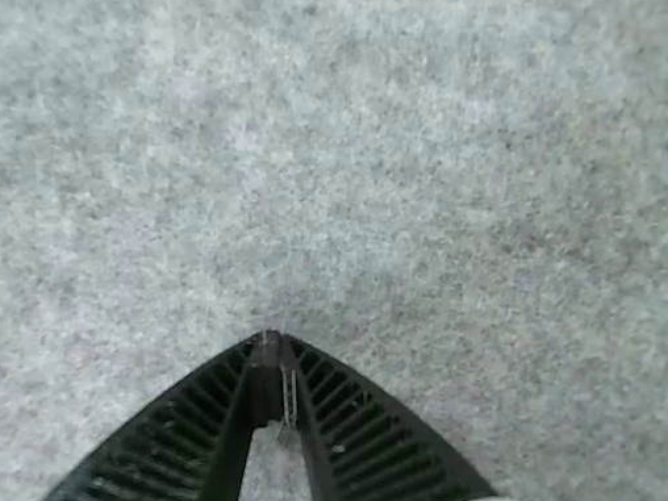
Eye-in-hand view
Tell me the distance from the camera to the surface at (x=174, y=122). (Unit: cm) A rough figure will do.
12 cm
Tell me the distance from the viewpoint to the surface at (x=485, y=420). (Unit: cm) A rough figure will do.
13 cm
Work out how far the surface at (x=288, y=487) is from the surface at (x=546, y=76). (Unit: cm) A rough figure will do.
10 cm
Guess how far the surface at (x=288, y=487) is from the lens. (Unit: cm) A rough figure will do.
12 cm
Need depth of the surface at (x=100, y=158) from the camera. (Unit: cm) A rough figure will do.
12 cm
What's the camera's distance to the surface at (x=546, y=76) in cm? A rough figure will do.
12 cm
